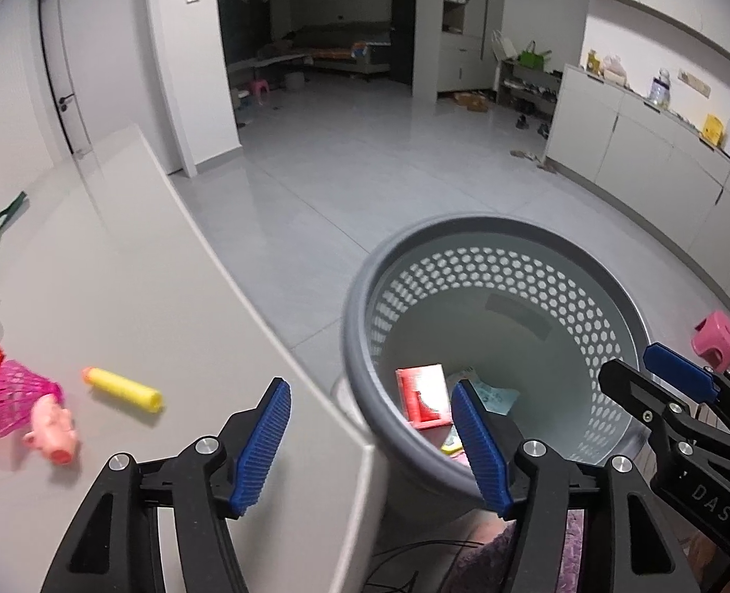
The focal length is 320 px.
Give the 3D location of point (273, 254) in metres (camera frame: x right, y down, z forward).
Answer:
(-0.398, -0.184, 1.348)

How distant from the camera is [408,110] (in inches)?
105.61

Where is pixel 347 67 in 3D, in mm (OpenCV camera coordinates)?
(-259, -3158, 3580)

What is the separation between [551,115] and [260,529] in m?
4.010

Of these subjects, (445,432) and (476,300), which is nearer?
(445,432)

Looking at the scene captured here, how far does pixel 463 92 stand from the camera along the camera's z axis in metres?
3.078

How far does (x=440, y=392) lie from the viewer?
0.230 m

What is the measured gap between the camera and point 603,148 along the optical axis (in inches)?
58.73

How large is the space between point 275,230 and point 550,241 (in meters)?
1.356

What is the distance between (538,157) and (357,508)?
265.6cm

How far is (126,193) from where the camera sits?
32.7cm

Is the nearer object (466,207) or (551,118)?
(466,207)

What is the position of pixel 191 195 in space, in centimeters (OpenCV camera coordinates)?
(-110.7, -64.9, 175.1)

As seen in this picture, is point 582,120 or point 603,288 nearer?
point 603,288

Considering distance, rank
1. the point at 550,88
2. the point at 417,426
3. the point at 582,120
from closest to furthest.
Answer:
1. the point at 417,426
2. the point at 582,120
3. the point at 550,88

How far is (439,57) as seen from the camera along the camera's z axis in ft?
8.225

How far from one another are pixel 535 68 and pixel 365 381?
393.4 centimetres

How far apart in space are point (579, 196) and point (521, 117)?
1.356m

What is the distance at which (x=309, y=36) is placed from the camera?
4.440 m

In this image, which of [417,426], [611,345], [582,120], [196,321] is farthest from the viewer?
[582,120]

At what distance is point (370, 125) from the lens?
2.373m

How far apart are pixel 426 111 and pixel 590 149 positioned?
1.631 meters

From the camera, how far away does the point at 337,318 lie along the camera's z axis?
44.02 inches
